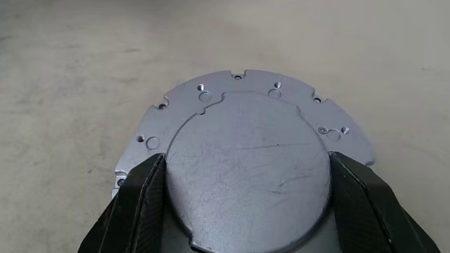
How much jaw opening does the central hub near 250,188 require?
About 0.051 meters
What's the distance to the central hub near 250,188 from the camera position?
About 0.096 meters
